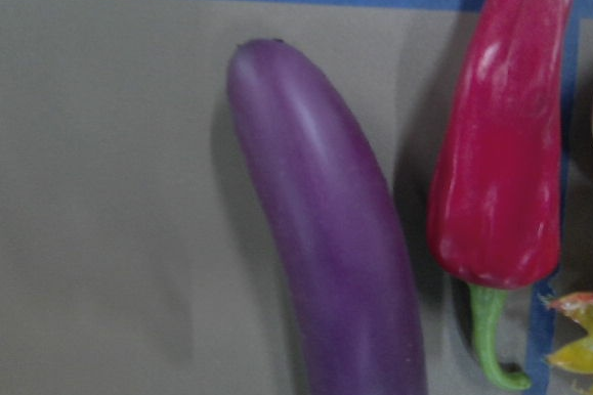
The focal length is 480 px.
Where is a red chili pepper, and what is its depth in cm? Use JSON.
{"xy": [495, 190], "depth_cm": 14.4}
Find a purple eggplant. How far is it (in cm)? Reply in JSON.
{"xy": [320, 183], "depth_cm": 14.3}
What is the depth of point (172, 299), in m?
0.180
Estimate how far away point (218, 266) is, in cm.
17.9
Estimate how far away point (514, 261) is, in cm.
14.7
